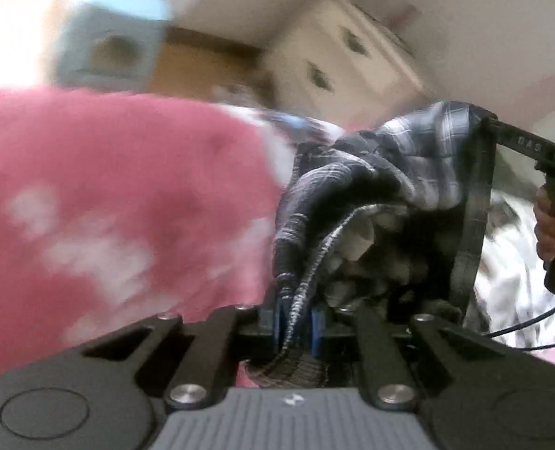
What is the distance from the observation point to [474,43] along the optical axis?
1244 millimetres

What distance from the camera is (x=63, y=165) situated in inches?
7.88

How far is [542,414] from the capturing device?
0.143ft

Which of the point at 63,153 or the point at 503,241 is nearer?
the point at 63,153

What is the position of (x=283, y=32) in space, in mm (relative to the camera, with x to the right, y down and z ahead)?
(23, -856, 1412)

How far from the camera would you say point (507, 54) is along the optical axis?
45.70 inches

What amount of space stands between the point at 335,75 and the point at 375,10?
0.47 m

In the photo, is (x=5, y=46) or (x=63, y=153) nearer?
(x=63, y=153)

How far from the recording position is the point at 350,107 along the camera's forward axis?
1142 mm

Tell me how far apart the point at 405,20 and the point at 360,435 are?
5.667 feet

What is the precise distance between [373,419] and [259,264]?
0.22 metres

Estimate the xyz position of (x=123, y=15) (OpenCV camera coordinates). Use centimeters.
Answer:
(-40.0, -52.3, 72.2)

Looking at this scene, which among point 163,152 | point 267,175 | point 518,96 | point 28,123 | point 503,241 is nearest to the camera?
point 28,123

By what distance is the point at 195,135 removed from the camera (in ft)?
0.95

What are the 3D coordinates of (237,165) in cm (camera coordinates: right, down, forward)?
(-3.6, -5.2, 30.8)

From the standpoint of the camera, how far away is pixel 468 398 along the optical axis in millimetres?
54

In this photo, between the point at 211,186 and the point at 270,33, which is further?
the point at 270,33

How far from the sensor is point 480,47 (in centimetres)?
123.0

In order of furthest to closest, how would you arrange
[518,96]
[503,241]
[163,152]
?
1. [518,96]
2. [503,241]
3. [163,152]

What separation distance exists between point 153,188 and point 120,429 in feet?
0.69

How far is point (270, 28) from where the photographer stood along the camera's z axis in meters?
1.37

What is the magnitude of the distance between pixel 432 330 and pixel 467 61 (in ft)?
5.34

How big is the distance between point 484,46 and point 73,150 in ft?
5.34
